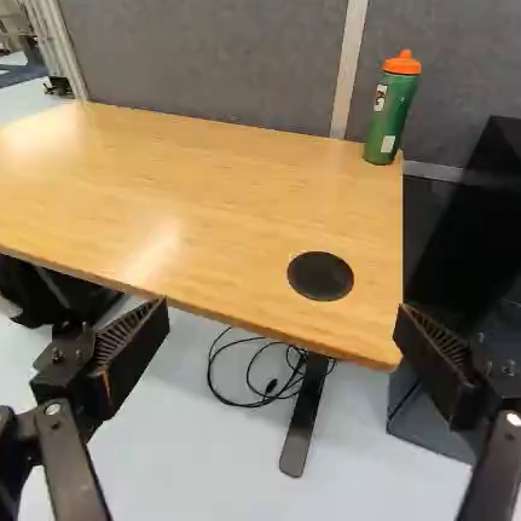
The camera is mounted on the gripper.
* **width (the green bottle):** 74 millimeters.
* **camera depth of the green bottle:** 593 millimeters.
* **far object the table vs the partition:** The partition.
